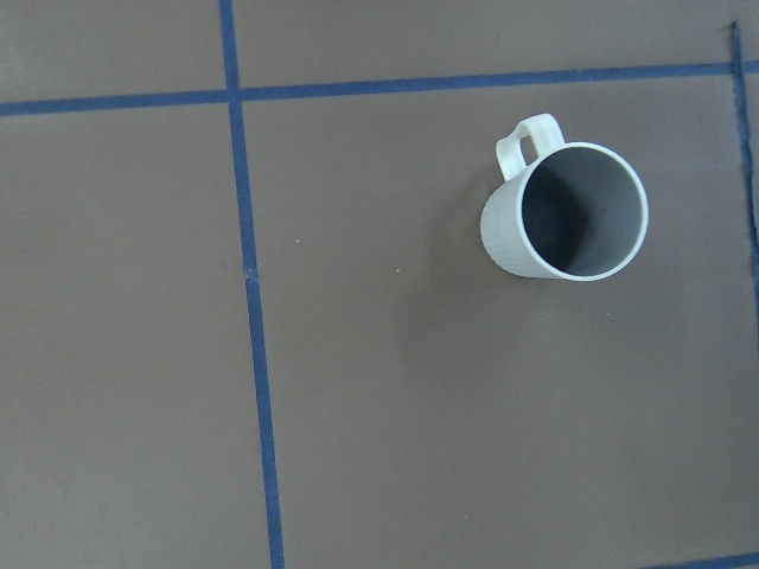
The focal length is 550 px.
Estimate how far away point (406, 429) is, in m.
0.422
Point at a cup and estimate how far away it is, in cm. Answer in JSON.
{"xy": [567, 213], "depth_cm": 42.5}
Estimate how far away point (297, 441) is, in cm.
41.5
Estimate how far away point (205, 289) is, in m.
0.409
